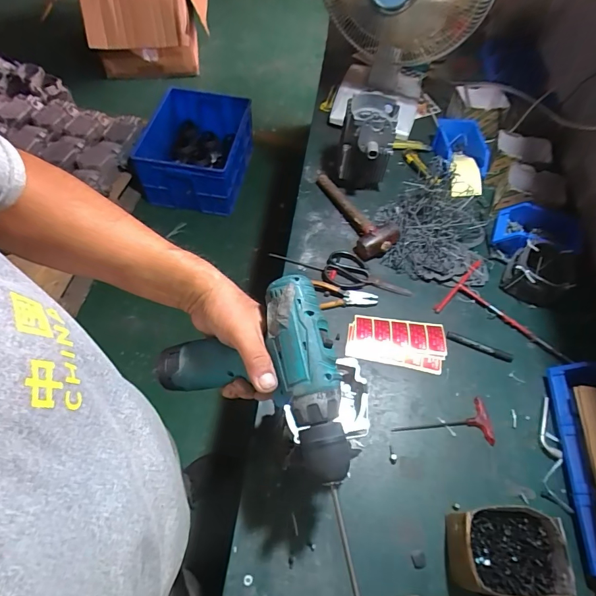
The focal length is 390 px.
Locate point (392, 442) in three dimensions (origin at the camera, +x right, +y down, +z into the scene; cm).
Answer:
(17.2, 26.4, 70.9)

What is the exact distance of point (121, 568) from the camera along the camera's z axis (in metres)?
0.26

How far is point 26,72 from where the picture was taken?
2.10 meters

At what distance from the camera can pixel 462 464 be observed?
69.2 centimetres

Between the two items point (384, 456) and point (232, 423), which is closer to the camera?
point (384, 456)

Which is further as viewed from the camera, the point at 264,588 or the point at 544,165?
the point at 544,165

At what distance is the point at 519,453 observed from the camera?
71.2 cm

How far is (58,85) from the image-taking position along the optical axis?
6.912 ft

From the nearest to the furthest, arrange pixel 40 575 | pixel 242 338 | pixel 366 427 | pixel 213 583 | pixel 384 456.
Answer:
pixel 40 575
pixel 242 338
pixel 366 427
pixel 384 456
pixel 213 583

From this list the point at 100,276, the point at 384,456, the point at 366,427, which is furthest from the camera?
the point at 384,456

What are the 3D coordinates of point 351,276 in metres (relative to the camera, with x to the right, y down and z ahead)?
(0.123, -0.048, 0.897)

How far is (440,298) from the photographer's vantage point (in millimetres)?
877

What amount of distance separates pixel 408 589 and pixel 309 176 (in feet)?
3.07

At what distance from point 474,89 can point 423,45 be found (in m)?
0.22

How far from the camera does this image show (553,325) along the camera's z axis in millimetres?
863

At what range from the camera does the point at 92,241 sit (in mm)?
373

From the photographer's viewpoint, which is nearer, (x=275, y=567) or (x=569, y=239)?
(x=275, y=567)

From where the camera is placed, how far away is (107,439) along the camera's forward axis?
271mm

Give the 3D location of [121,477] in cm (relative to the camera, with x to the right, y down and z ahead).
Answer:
(-12.2, 12.5, 27.6)

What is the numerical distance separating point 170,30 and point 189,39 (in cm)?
11.9

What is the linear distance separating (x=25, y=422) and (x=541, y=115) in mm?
1216

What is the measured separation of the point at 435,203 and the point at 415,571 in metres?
0.76

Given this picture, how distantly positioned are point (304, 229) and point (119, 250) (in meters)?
0.64
